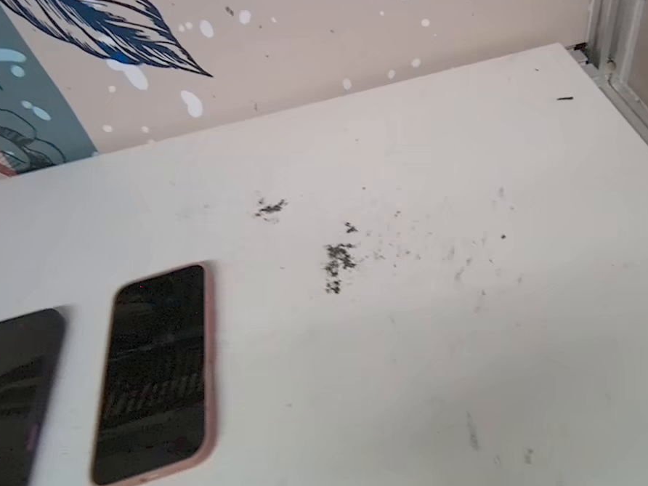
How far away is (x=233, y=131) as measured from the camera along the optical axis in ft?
1.751

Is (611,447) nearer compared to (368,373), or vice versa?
(611,447)

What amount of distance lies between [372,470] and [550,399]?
0.114 metres

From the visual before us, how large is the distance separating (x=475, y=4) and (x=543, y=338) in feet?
1.131

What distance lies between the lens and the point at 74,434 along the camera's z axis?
0.353 meters

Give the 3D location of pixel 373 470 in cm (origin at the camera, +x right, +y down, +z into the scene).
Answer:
(3.0, 12.4, 28.3)

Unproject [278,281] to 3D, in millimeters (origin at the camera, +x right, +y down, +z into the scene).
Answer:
(-32, 28, 392)

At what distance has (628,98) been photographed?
482 mm

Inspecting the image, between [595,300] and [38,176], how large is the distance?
544 millimetres

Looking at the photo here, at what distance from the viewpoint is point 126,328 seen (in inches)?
15.17

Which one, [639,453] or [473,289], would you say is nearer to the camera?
[639,453]

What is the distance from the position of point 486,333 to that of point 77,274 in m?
0.341

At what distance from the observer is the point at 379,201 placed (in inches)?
16.52

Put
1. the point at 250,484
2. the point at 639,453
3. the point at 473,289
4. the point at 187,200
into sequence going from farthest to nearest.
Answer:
the point at 187,200, the point at 473,289, the point at 250,484, the point at 639,453

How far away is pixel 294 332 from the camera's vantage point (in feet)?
1.175

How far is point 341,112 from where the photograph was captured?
1.684 ft

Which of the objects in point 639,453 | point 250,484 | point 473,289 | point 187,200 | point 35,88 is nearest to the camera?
point 639,453

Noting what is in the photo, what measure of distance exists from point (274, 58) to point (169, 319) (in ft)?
0.903

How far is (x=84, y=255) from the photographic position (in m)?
0.466

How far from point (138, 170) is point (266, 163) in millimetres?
135

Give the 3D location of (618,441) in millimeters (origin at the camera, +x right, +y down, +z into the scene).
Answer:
(167, 106, 254)

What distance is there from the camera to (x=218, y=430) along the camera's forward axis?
0.326m
